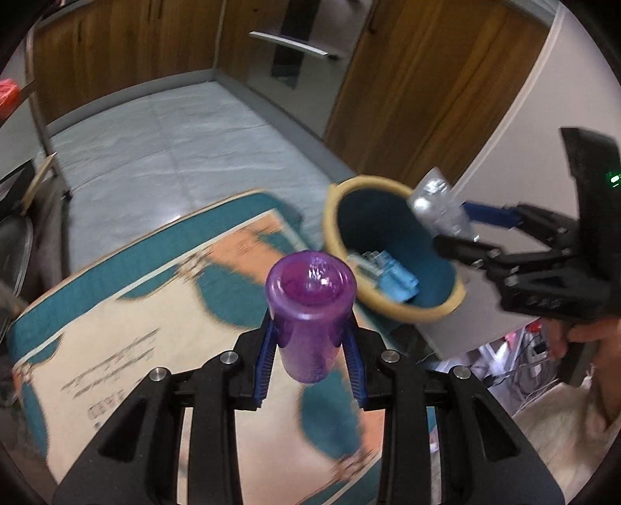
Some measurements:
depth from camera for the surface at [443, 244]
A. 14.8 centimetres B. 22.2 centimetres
A. 14.8 centimetres
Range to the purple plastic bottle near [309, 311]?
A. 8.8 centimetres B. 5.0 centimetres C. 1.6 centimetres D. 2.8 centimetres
A. 8.8 centimetres
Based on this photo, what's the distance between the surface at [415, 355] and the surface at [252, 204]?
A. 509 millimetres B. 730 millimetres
A. 509 millimetres
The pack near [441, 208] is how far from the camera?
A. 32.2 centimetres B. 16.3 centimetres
B. 16.3 centimetres
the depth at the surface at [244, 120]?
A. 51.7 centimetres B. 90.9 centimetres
B. 90.9 centimetres
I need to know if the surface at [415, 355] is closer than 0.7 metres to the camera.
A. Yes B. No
A. Yes
